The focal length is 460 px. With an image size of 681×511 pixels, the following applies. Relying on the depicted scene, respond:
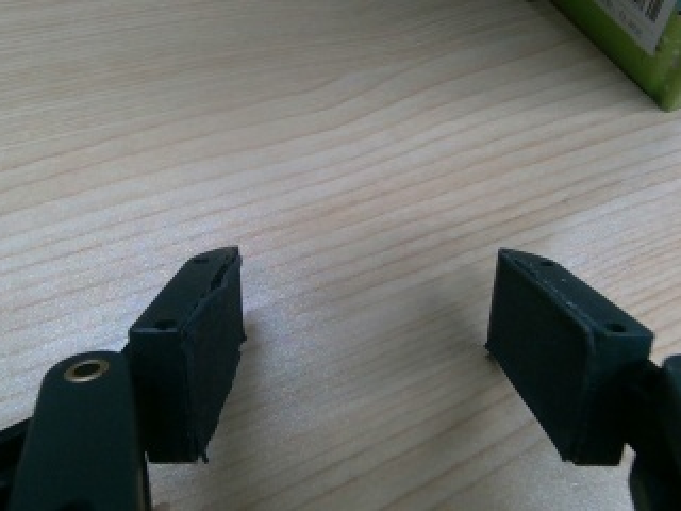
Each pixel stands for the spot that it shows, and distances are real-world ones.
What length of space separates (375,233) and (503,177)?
44mm

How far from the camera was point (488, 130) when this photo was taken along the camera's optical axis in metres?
0.146

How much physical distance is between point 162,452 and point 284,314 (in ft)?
0.167

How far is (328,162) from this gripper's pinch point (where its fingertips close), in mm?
42

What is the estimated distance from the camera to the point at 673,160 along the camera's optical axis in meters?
0.145

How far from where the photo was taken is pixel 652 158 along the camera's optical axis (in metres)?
0.145

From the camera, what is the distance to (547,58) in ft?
0.552

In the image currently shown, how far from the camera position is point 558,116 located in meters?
0.152

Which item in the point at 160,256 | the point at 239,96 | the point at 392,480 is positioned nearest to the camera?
the point at 392,480

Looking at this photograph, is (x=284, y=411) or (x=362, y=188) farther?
(x=362, y=188)

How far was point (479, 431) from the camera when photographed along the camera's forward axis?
9.9cm

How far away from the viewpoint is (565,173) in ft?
0.457

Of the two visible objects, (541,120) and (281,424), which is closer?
(281,424)

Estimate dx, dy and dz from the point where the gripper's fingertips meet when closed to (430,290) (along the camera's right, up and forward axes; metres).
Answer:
(0.016, -0.002, 0.003)

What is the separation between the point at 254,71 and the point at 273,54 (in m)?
0.011

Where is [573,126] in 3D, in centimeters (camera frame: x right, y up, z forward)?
(7.5, 4.1, 15.0)

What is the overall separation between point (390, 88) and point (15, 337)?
12.8 centimetres

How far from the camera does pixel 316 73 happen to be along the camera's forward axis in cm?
15.5

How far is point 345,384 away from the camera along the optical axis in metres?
0.102

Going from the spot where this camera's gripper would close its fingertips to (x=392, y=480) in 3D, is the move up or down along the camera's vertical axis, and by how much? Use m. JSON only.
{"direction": "down", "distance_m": 0.038}

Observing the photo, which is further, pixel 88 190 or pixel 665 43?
pixel 665 43

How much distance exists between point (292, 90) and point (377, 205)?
0.053 meters

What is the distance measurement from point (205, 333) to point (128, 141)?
0.093 m

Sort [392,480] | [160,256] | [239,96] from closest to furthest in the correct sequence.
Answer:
1. [392,480]
2. [160,256]
3. [239,96]

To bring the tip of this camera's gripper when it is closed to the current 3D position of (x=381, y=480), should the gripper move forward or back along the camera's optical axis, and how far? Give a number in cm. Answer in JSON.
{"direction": "back", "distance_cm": 2.0}

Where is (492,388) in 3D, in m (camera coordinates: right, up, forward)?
(0.034, -0.030, 0.104)

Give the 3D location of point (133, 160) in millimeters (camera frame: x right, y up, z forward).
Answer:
(-60, 27, 131)
